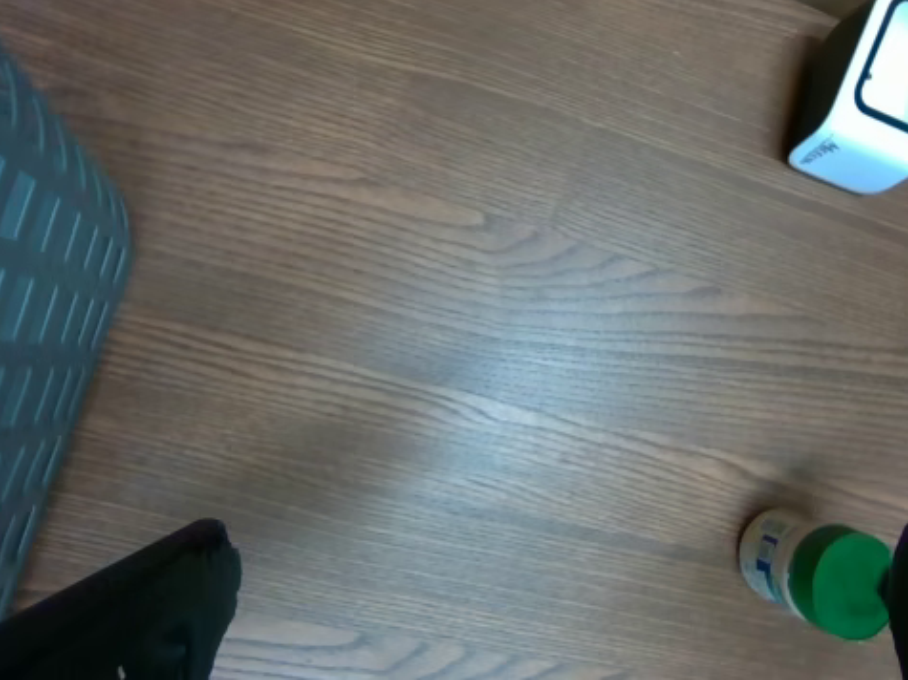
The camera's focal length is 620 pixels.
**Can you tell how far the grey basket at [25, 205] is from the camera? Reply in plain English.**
It's about 8.9 inches away.

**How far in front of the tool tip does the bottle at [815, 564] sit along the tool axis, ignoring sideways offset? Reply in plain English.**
8.1 inches along the approach axis.

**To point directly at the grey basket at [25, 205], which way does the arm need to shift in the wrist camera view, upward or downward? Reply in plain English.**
Shift up, then it points at the grey basket at [25, 205].

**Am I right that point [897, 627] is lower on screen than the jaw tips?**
Yes.

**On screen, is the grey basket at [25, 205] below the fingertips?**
No.

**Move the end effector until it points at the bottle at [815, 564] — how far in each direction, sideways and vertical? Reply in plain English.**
Go 6.5 inches to the right and 8.5 inches down.

